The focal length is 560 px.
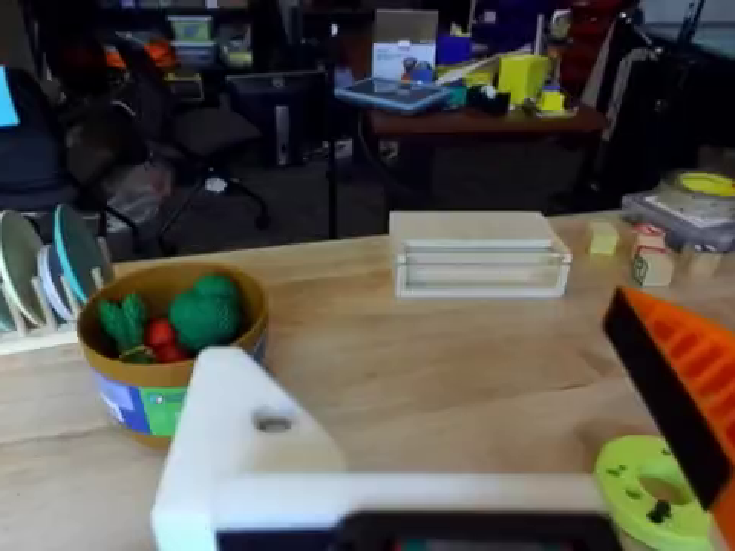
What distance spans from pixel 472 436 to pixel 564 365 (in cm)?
13.4

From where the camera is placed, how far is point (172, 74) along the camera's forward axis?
2959 mm

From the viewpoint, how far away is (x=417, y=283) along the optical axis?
2.033ft

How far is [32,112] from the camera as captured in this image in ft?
5.67

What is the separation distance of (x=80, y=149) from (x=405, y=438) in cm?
217.3

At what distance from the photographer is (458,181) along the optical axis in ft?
10.41

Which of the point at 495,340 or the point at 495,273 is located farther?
the point at 495,273

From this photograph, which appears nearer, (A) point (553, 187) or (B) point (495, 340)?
(B) point (495, 340)

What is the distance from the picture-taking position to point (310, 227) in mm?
2707

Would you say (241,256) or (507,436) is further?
(241,256)

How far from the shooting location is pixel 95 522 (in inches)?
14.43

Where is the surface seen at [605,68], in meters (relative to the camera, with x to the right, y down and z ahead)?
(1.234, -1.076, 2.951)

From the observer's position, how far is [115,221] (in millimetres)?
2591

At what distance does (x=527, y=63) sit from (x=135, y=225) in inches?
70.70

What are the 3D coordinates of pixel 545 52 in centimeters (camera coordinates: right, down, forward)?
(54.9, -68.7, 174.8)

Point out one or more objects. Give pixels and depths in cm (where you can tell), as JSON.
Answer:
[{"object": "bare white holder", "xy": [245, 444]}, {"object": "orange fin", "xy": [697, 381]}, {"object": "bucket", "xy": [169, 345], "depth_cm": 43.3}]

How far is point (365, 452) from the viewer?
1.398 feet

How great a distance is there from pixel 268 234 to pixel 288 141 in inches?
35.39
